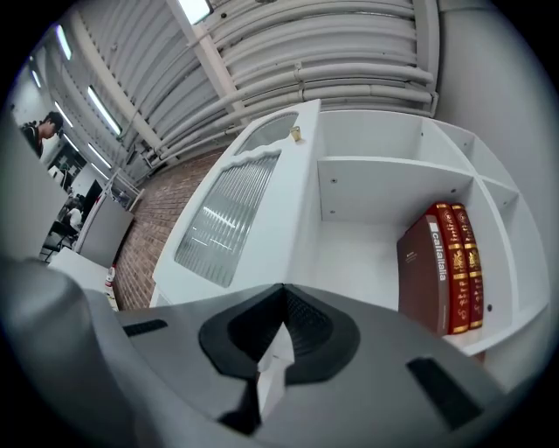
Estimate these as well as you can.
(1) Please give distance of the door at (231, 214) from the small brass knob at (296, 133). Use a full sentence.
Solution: The distance from the door at (231, 214) to the small brass knob at (296, 133) is 20.0 cm.
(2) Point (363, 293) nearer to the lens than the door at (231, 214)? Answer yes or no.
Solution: No.
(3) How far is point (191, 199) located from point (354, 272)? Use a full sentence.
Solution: The direct distance between point (191, 199) and point (354, 272) works out to 47.8 cm.
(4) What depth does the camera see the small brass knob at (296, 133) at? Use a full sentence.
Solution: Relative to the camera, the small brass knob at (296, 133) sits at a depth of 23.2 cm.
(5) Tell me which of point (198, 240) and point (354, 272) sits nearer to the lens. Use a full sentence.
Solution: Measured from the camera, the closer of point (198, 240) and point (354, 272) is point (198, 240).
